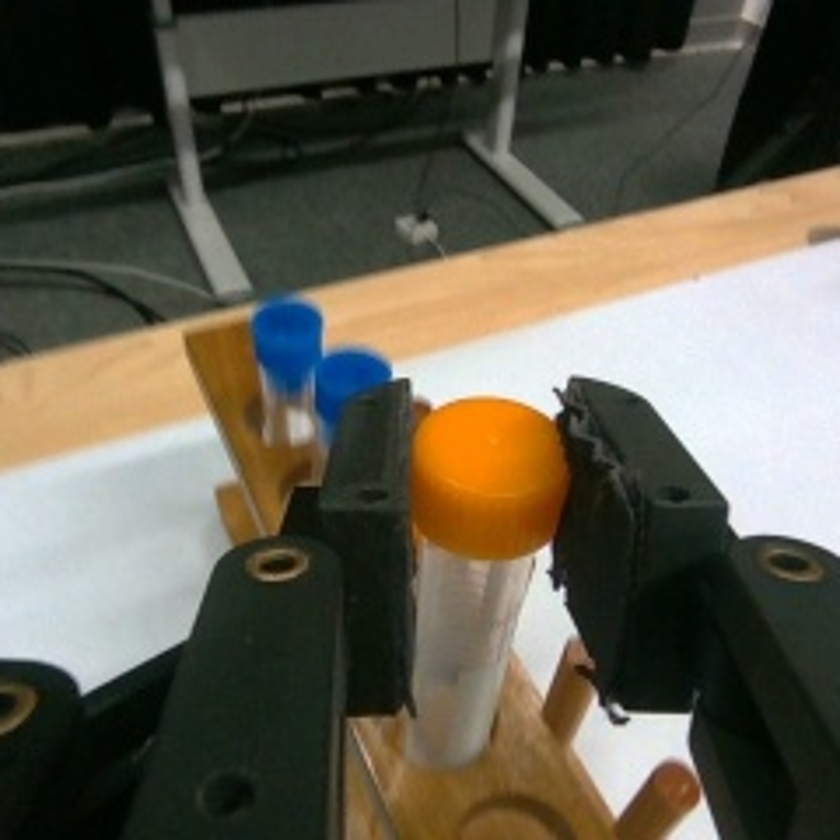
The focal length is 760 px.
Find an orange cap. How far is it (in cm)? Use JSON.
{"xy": [491, 477], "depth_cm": 9.0}
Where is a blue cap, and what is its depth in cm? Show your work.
Position in the image: (285, 323)
Endpoints: (287, 299), (287, 390)
Span in the image = 390 - 299 = 91 px
Actual span ≈ 2.1 cm
Distance from the camera = focal length * actual span / span in the image = 760 * 2.1 / 91 = 17.5 cm
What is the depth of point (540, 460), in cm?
9.3
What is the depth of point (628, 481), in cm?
7.8
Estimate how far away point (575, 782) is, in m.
0.139
